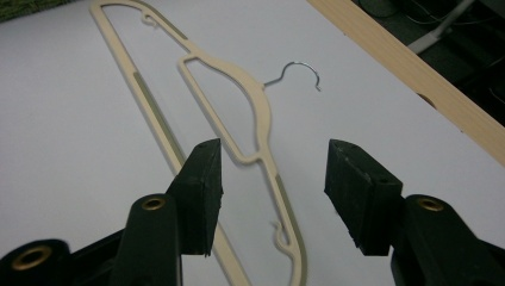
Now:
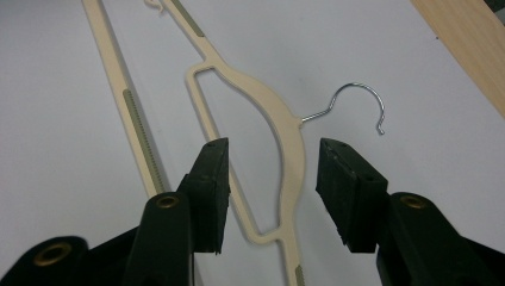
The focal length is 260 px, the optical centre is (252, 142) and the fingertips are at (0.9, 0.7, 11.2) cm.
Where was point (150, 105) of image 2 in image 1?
[154, 82]
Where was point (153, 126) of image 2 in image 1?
[157, 96]
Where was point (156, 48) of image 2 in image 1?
[154, 48]
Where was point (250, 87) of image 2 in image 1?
[224, 67]
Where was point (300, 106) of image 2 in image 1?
[261, 76]
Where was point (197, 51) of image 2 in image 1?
[183, 49]
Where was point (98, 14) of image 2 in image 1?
[110, 30]
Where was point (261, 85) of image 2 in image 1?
[232, 65]
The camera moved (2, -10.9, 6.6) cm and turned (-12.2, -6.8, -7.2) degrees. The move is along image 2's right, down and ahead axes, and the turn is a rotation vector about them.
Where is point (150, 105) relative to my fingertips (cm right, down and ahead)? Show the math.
Match in image 1: (154, 82)
Lens distortion: small
Without the rotation = (154, 82) rotated by (12.2, 6.8, 7.2) degrees = (194, 12)
Shift in y = 12 - 105 = -93 px
Pixels from centre = 12 - 142 = -130 px
Depth = (focal length * move down - pixels from centre * move ahead) / shift = (260 * (-10.9) - (-130) * 6.6) / (-93) = (-2834 - (-858)) / (-93) = -1976 / (-93) = 21.2 cm
Right of the camera = (x - centre x) * depth / focal length = (150 - 252) * 21.2 / 260 = -8.3 cm
Down from the camera = (y - centre y) * depth / focal length = (105 - 142) * 21.2 / 260 = -3.0 cm
From the fingertips = (right, down, depth) - fingertips = (-8.3, -3.0, 21.2) - (0.9, 0.7, 11.2) = (-9.2, -3.7, 10.0) cm
If I closed now, would that point be between the fingertips? no
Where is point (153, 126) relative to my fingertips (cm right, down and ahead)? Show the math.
Match in image 1: (157, 96)
Lens distortion: small
Without the rotation = (157, 96) rotated by (12.2, 6.8, 7.2) degrees = (196, 28)
Shift in y = 28 - 126 = -98 px
Pixels from centre = 28 - 142 = -114 px
Depth = (focal length * move down - pixels from centre * move ahead) / shift = (260 * (-10.9) - (-114) * 6.6) / (-98) = (-2834 - (-752.4)) / (-98) = -2081.6 / (-98) = 21.2 cm
Right of the camera = (x - centre x) * depth / focal length = (153 - 252) * 21.2 / 260 = -8.1 cm
Down from the camera = (y - centre y) * depth / focal length = (126 - 142) * 21.2 / 260 = -1.3 cm
From the fingertips = (right, down, depth) - fingertips = (-8.1, -1.3, 21.2) - (0.9, 0.7, 11.2) = (-9.0, -2.0, 10.0) cm
If I closed now, would that point be between the fingertips? no
